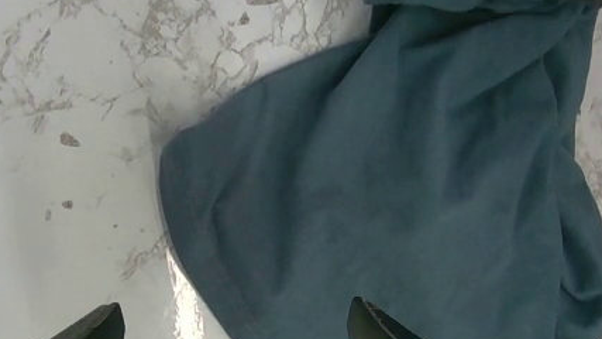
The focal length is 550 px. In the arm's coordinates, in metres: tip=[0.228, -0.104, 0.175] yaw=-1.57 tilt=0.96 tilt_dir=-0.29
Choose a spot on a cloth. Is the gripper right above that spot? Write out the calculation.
Cloth: pixel (398, 171)
Where the gripper would land: (119, 289)
Offset right in the picture ≈ 0.154 m
Offset up in the picture ≈ 0.067 m
Picture right, in the arm's axes = (cos(yaw), sin(yaw)) = (cos(-1.57), sin(-1.57)) = (0.001, -1.000)
Picture up, in the arm's axes = (-sin(yaw), cos(yaw)) = (1.000, 0.001)
Move = offset right · picture right + offset up · picture up = 0.154 · (0.001, -1.000) + 0.067 · (1.000, 0.001) = (0.067, -0.154) m
New position = tip + move = (0.228, -0.104) + (0.067, -0.154) = (0.295, -0.258) m
Length of the move = √(0.067² + (-0.154)²) = 0.168 m
Lined up (within 0.02 m)? 0.168 ≥ 0.02, so no
